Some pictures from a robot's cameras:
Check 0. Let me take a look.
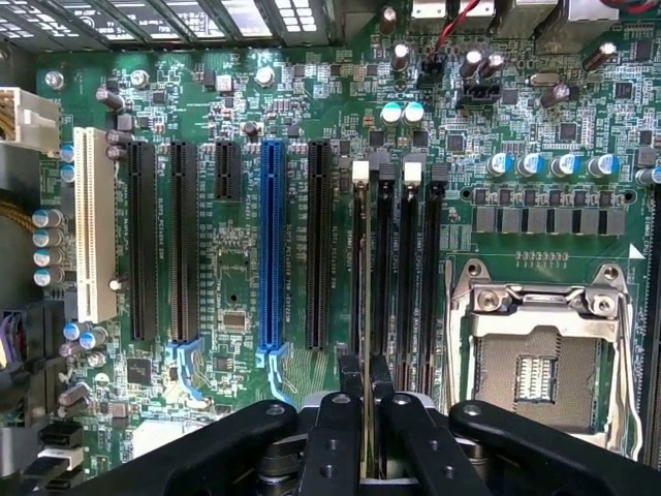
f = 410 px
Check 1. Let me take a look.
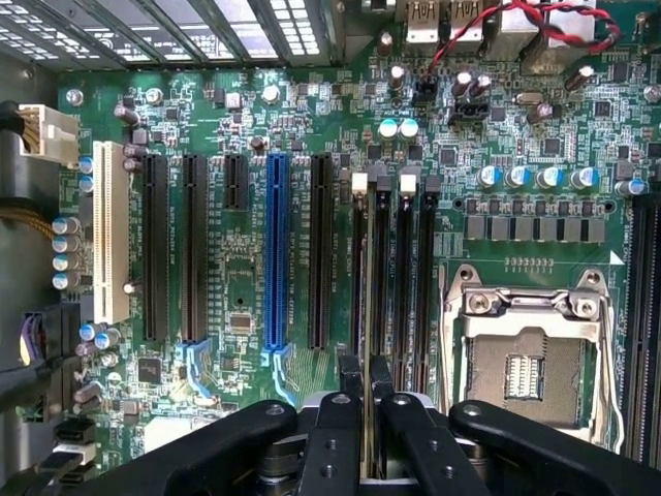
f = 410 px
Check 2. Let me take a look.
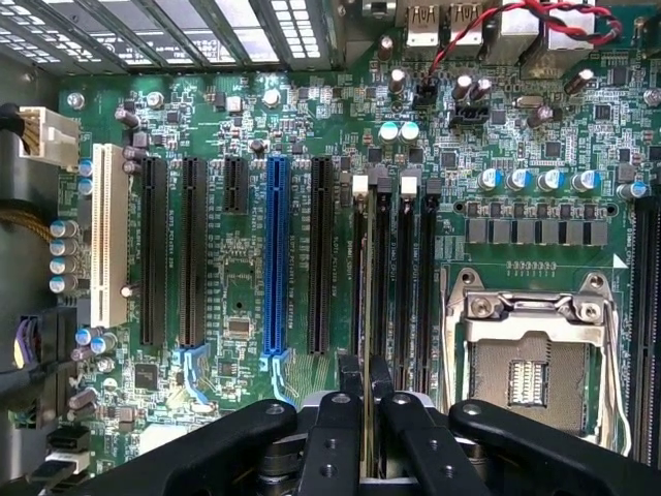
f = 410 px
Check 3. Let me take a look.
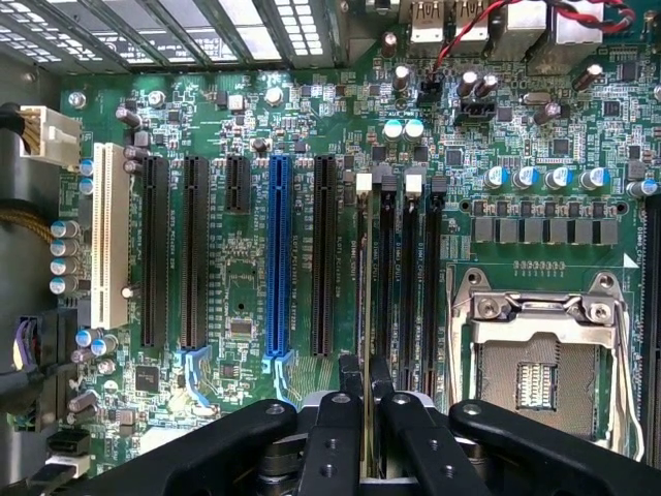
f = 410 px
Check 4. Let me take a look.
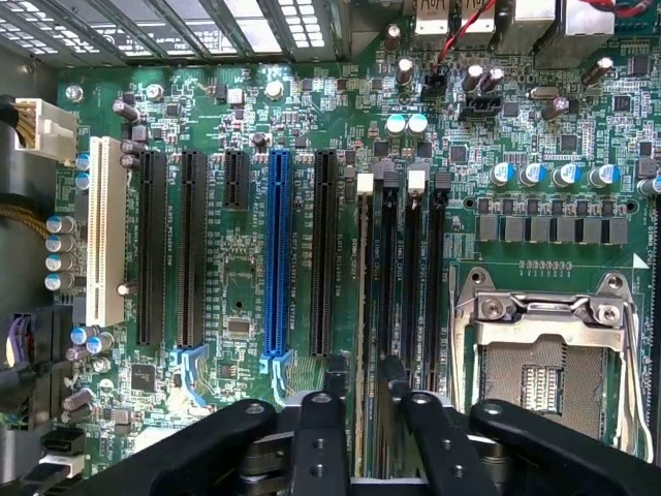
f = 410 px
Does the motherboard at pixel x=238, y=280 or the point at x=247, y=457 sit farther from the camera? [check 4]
motherboard at pixel x=238, y=280
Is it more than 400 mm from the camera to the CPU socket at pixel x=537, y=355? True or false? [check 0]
False
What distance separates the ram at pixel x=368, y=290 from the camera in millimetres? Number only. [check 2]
184
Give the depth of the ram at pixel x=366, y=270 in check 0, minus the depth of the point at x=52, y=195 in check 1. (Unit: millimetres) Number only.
-28
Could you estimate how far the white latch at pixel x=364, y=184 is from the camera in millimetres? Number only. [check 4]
164
